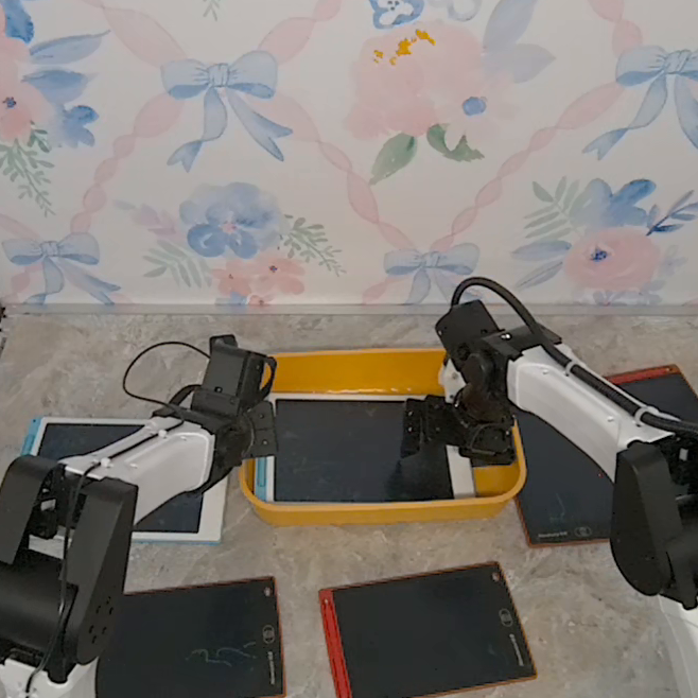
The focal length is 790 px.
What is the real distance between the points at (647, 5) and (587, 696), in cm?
78.5
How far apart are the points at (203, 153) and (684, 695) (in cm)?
83.7
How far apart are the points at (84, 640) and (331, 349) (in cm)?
71.8
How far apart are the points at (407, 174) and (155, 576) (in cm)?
62.4
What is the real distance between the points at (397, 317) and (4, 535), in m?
0.79
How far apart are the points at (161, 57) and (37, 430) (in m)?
0.51
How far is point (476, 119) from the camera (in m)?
1.02
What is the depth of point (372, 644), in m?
0.90
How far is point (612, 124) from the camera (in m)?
1.03
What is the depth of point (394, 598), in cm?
95.0
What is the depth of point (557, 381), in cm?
73.6
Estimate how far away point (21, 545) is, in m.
0.54
